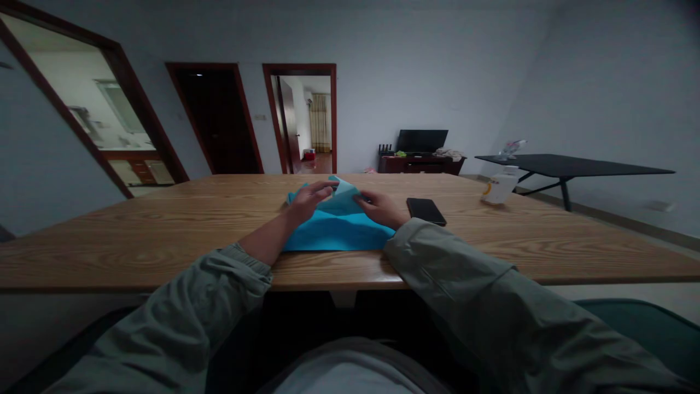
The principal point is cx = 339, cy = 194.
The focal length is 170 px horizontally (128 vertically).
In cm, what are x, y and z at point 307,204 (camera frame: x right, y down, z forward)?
(-5.4, 2.3, 29.1)

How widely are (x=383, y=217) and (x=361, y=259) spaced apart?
110mm

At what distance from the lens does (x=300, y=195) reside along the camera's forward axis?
31.4 centimetres

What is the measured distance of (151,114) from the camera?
5.552ft

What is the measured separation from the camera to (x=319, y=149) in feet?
18.595

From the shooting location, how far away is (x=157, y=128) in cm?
174.1

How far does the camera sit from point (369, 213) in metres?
0.339

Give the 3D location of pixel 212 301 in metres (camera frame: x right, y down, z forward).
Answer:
(-0.147, 0.166, 0.199)

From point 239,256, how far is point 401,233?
0.251 metres

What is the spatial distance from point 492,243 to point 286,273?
0.416 metres

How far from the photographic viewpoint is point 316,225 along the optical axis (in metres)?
0.413

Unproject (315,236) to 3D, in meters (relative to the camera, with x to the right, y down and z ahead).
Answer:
(-0.050, 0.121, 0.373)

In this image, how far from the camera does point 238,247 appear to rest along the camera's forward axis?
0.249 m

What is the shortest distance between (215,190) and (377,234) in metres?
0.638

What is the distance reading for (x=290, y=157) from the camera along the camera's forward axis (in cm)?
271.7

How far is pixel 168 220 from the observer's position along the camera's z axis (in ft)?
1.454
